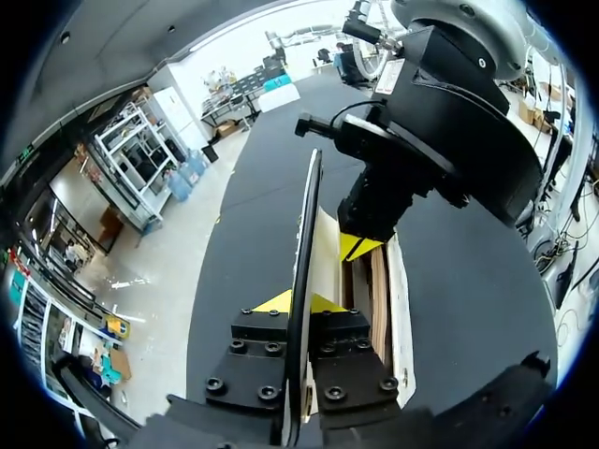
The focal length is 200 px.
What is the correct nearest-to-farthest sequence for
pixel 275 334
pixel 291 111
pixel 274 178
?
pixel 275 334 → pixel 274 178 → pixel 291 111

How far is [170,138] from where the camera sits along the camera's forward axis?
3.346m

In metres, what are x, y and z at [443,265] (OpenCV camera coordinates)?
(0.230, 0.068, 0.251)

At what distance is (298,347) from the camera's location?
0.064 m

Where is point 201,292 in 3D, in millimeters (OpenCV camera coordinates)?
(-224, 160, 396)

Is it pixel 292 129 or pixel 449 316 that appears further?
pixel 292 129

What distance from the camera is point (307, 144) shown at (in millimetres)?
671

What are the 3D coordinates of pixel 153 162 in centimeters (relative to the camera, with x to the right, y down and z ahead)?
(-277.8, -115.0, 288.6)

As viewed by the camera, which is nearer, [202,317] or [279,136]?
[202,317]

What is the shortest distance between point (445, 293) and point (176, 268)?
93.05 inches

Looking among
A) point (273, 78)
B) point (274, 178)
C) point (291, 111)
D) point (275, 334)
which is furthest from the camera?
point (273, 78)

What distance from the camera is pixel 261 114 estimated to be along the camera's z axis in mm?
1312

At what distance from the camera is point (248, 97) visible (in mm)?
4137

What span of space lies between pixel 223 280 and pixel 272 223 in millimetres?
174

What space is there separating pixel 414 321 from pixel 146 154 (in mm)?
4257

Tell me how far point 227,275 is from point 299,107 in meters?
1.092

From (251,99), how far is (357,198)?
5.314 m

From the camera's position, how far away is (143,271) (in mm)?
2146

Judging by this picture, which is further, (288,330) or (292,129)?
(292,129)

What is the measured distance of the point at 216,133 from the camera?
15.564 ft

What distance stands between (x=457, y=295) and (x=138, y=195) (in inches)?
138.23

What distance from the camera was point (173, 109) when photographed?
3403mm

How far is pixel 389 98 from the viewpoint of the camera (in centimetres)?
8.7
